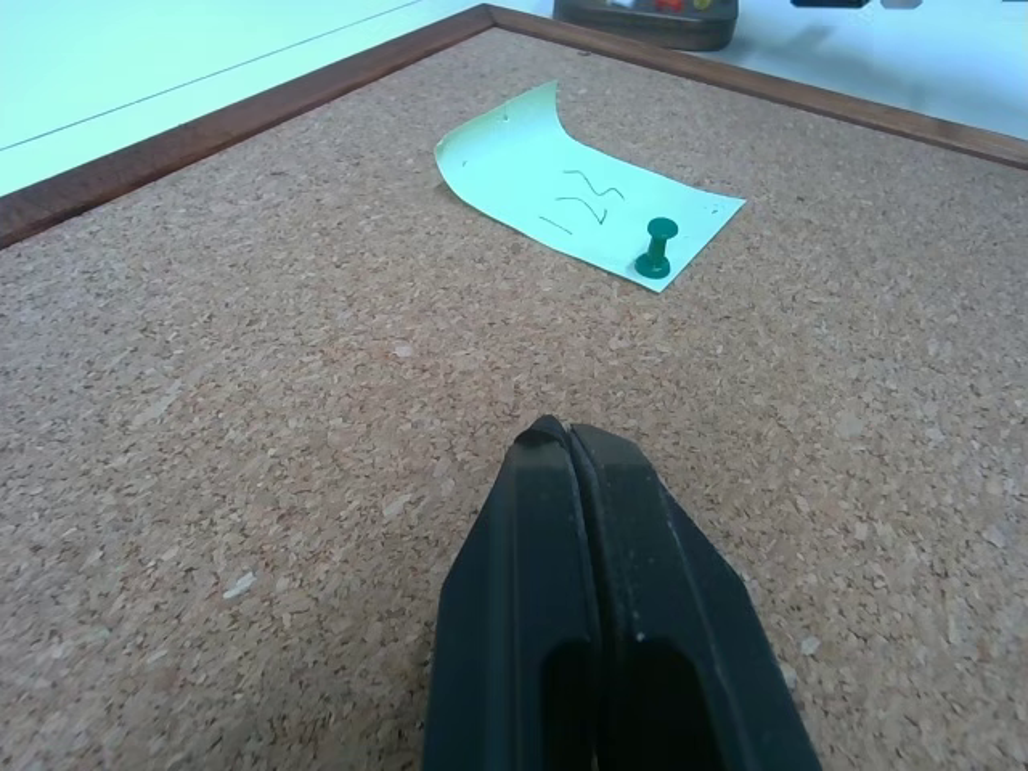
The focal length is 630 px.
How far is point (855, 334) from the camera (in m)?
0.139
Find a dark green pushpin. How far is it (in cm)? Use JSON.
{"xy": [654, 248], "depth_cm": 14.4}
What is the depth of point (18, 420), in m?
0.111
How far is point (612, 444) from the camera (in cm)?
8.9
